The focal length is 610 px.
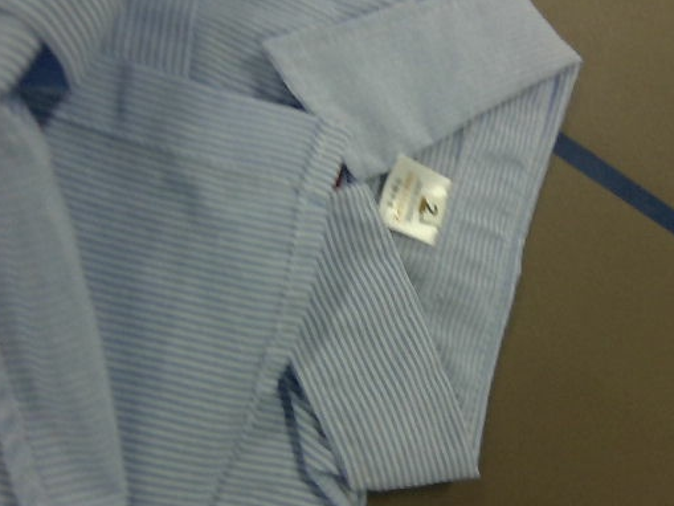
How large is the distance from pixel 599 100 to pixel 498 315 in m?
0.106

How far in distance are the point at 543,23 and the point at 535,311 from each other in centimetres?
11.8

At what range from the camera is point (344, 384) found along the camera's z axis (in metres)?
0.203

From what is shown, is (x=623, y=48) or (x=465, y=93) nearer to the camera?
(x=465, y=93)

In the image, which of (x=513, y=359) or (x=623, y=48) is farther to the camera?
(x=623, y=48)

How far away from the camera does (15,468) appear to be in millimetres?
178

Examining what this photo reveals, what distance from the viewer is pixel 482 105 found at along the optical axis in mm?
232

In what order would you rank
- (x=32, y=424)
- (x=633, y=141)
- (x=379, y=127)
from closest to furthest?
(x=32, y=424)
(x=379, y=127)
(x=633, y=141)

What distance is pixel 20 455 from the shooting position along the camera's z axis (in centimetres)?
17.8

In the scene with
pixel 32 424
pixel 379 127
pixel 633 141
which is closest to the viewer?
pixel 32 424

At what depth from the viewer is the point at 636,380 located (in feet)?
0.823

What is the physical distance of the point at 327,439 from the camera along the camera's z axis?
0.657ft

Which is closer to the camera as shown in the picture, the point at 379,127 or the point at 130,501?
the point at 130,501

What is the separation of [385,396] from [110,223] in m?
0.104

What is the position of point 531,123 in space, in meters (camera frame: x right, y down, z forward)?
(0.077, -0.051, 0.239)

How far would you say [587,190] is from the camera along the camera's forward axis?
0.820ft

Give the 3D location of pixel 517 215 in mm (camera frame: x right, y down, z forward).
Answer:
(70, -15, 236)

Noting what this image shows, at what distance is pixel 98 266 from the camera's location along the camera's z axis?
0.620 feet

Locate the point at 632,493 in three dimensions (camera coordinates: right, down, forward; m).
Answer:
(0.120, 0.098, 0.245)

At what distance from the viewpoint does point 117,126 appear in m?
0.194

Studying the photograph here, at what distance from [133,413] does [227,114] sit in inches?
3.84

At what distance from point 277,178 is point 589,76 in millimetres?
148

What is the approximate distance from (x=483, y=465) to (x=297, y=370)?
0.273ft
